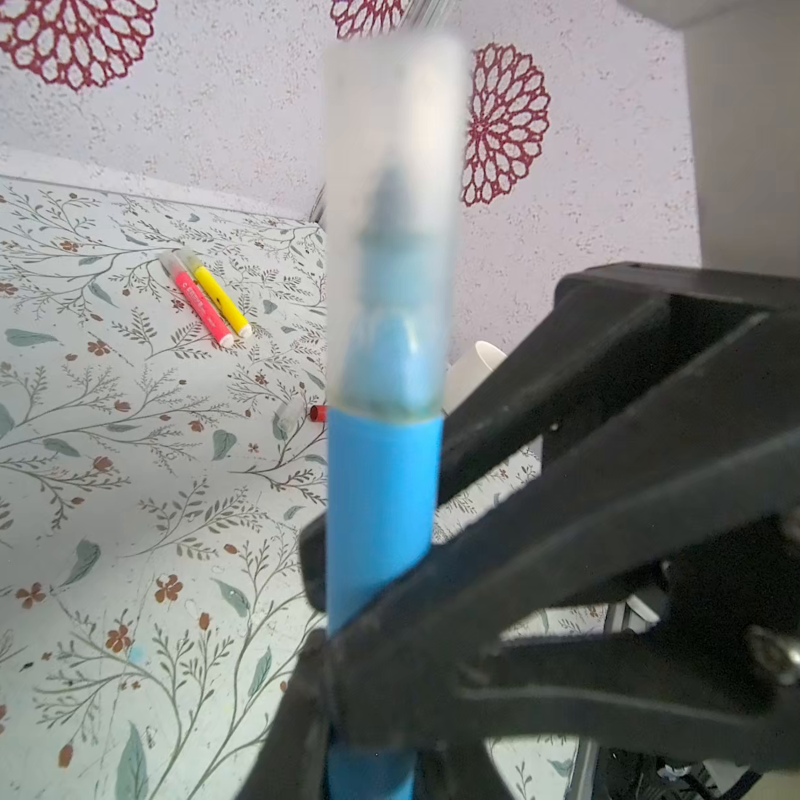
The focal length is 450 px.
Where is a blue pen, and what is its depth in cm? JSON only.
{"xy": [397, 79], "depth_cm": 4.2}
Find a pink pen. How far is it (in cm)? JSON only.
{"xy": [175, 268], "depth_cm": 48.3}
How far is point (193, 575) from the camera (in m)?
0.29
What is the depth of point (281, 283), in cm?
60.7
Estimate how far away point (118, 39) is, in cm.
47.8
